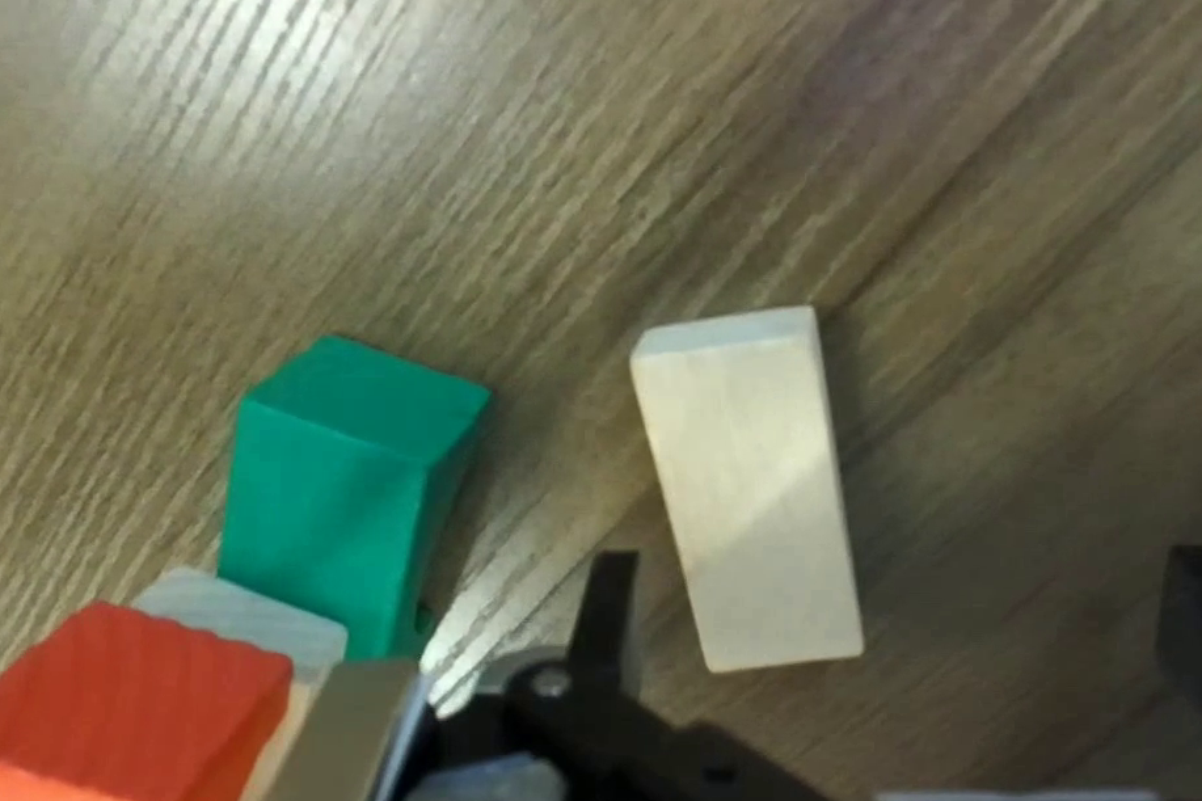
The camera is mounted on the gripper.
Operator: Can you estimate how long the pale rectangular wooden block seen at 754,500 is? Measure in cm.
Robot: About 6.1 cm.
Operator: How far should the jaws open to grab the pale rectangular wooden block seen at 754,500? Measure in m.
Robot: About 0.028 m.
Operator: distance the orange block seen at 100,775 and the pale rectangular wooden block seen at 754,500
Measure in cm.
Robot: About 9.3 cm.
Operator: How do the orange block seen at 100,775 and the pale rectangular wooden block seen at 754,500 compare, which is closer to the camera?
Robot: The orange block.
